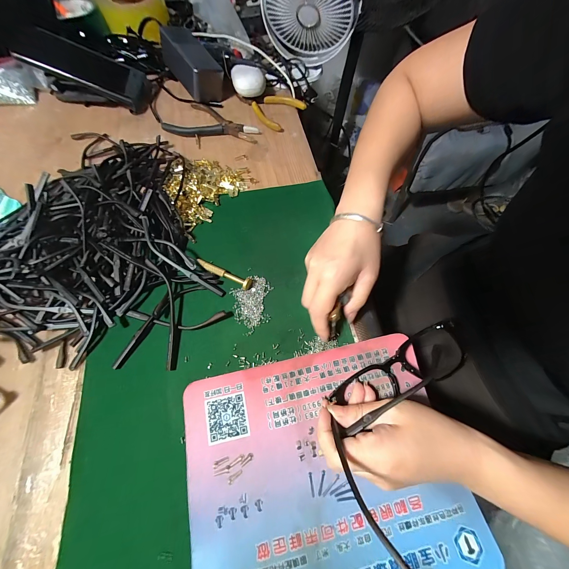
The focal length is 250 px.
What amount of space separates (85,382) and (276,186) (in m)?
0.33

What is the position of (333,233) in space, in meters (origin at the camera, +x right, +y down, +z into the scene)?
(0.048, -0.050, 0.242)

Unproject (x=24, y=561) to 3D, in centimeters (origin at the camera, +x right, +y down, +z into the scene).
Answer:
(-20.8, 22.1, 19.7)

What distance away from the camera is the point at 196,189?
34.6 cm

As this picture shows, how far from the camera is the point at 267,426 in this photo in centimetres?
23.4

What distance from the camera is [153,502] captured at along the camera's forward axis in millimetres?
216

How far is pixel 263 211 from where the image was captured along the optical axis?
348mm

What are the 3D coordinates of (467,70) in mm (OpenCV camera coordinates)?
(160, -187, 215)

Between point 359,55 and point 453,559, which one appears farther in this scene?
point 359,55

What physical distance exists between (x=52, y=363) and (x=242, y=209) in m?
0.28

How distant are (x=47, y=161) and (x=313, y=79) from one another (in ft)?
1.58

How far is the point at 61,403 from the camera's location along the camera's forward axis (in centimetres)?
24.4

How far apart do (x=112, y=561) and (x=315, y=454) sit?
0.591ft

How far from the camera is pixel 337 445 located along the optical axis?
188mm

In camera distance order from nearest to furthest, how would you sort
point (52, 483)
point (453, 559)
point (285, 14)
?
point (453, 559), point (52, 483), point (285, 14)

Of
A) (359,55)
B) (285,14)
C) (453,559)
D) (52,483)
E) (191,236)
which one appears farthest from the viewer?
(359,55)

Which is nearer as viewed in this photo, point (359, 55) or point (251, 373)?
point (251, 373)

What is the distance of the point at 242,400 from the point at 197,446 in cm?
5.5

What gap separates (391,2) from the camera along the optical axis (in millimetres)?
693

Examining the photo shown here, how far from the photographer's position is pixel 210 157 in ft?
1.26

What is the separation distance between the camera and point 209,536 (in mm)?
201

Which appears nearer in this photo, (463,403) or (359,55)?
(463,403)

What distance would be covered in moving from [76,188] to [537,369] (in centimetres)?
58.0
